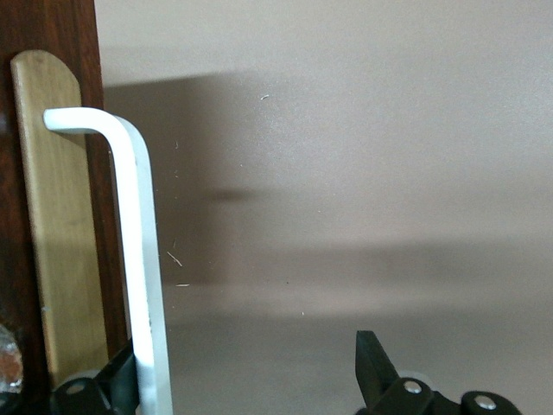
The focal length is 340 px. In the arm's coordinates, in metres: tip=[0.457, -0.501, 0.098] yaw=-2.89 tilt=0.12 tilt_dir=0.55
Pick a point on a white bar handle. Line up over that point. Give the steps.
White bar handle: pixel (133, 172)
Where the gripper would land: (282, 271)
Gap right in the picture ≈ -0.034 m
Gap up in the picture ≈ 0.082 m
Picture right, in the arm's axes = (cos(yaw), sin(yaw)) = (cos(-2.89), sin(-2.89)) = (-0.969, -0.249)
Picture up, in the arm's axes = (-sin(yaw), cos(yaw)) = (0.249, -0.969)
Move = gap right × picture right + gap up × picture up = -0.034 × (-0.969, -0.249) + 0.082 × (0.249, -0.969) = (0.053, -0.071) m
Target = tip + move = (0.457, -0.501) + (0.053, -0.071) = (0.510, -0.572) m
Distance to move = √(0.053² + (-0.071)²) = 0.089 m
Lined up to begin with (within 0.02 m)? 0.089 ≥ 0.02, so no
